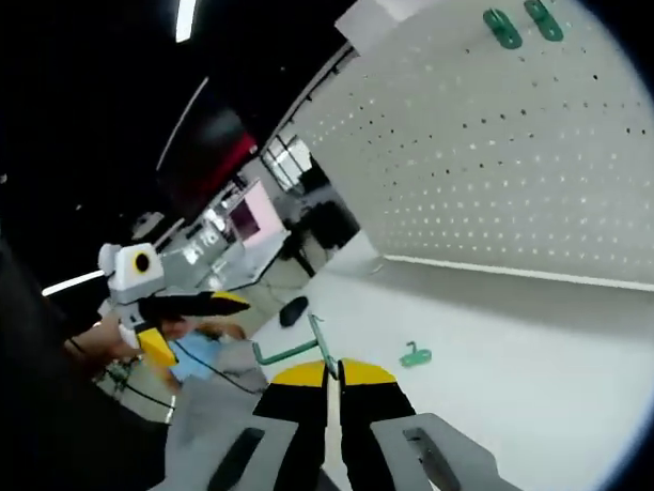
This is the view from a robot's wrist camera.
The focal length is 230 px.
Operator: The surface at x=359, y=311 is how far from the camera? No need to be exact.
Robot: ~43 centimeters
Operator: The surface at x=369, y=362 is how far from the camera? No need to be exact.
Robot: ~31 centimeters
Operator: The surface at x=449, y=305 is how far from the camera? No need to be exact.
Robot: ~31 centimeters
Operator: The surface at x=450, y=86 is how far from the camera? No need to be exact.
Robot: ~17 centimeters
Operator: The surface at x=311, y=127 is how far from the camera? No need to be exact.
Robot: ~39 centimeters
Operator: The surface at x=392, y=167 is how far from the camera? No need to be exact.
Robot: ~32 centimeters
